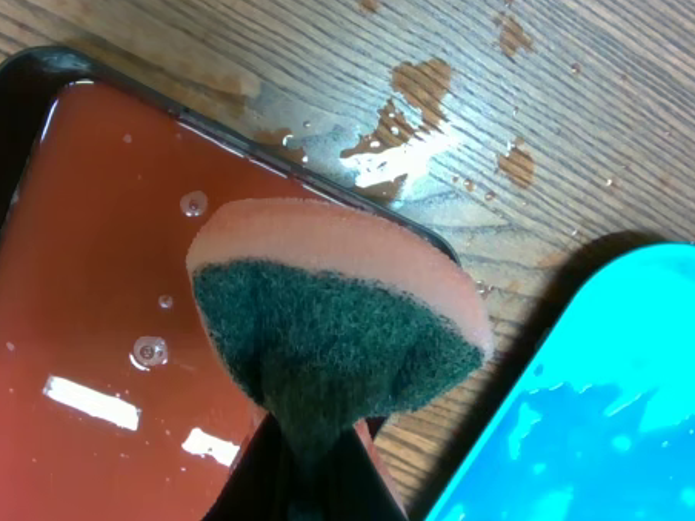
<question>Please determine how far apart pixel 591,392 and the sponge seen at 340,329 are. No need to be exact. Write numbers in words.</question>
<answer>twenty-four centimetres</answer>
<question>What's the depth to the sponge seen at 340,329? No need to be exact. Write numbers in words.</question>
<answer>eight centimetres</answer>
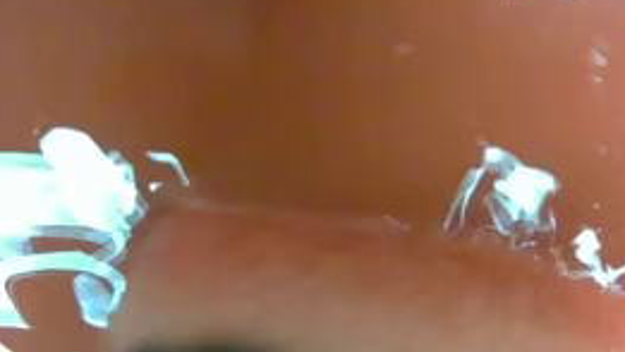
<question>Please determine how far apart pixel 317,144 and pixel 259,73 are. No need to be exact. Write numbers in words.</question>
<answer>one centimetre</answer>
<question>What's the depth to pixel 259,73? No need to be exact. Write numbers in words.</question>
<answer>seven centimetres</answer>
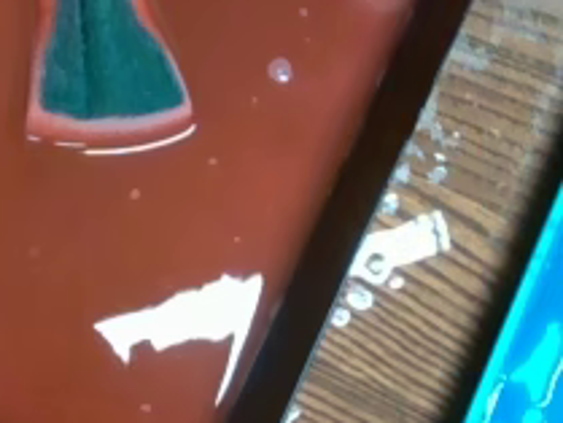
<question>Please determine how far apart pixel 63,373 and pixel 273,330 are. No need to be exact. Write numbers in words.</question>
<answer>seven centimetres</answer>
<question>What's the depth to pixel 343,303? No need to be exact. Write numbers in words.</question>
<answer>thirty-one centimetres</answer>
